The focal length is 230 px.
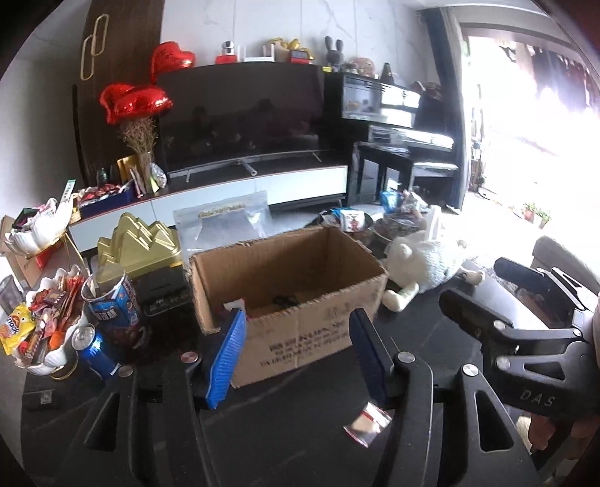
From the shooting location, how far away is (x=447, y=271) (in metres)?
0.440

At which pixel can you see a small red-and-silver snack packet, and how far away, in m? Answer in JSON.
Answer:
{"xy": [366, 422], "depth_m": 0.241}

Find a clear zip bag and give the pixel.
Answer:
(225, 225)

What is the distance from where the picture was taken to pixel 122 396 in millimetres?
52

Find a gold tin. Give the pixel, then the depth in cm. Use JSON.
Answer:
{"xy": [139, 244], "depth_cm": 37.3}

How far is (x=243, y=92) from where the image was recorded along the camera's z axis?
4.018ft

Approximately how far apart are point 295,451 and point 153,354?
0.940 feet

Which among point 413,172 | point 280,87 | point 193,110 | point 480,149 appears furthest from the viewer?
point 480,149

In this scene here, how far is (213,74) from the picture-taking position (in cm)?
106.7

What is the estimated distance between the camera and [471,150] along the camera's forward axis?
2.362 m

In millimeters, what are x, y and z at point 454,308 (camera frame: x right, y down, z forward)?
(93, 32, 110)

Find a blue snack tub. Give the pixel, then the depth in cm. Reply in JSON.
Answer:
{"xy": [113, 300], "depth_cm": 26.6}

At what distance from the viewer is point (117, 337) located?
11.38 inches

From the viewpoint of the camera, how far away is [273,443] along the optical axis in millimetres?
226

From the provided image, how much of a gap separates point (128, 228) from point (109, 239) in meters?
0.064

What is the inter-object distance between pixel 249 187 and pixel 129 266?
1.066m

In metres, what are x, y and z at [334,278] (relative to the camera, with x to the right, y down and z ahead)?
(0.069, 0.043, 0.418)

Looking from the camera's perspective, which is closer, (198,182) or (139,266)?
(139,266)

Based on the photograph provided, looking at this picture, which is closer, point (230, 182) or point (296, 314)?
point (296, 314)

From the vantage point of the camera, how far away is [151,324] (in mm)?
346

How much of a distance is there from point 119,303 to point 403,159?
1.872 metres

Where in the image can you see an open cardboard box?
[293,300]

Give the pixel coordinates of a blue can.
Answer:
[94, 348]
